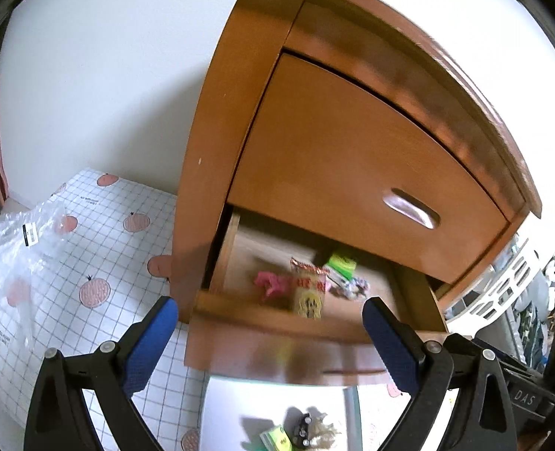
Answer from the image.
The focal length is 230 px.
Judging by depth only, is the surface at x=121, y=216 nearer to the viewer than the surface at x=256, y=95? (Y/N)
N
Which of these is closer to the viewer: the surface at x=327, y=101 or the surface at x=269, y=176?
surface at x=327, y=101
How far would I have to move to get from the surface at x=368, y=84 to the surface at x=327, y=101 in a straight line? (in centimetres) Leave out the unit.
3.6
What's the depth of the surface at x=368, y=84 in this frame? (in centimetres) Leave out the unit.
13.9
What is the distance between the surface at x=256, y=95 and the surface at x=437, y=278, measured point to point? (in centimetres) Leave out the unit.
36.3
camera to the surface at x=383, y=69 distance pls
(in centimetres) Leave out the unit.
12.8
camera to the surface at x=437, y=278 distance pls
(in centimetres) Leave out the unit.
30.1
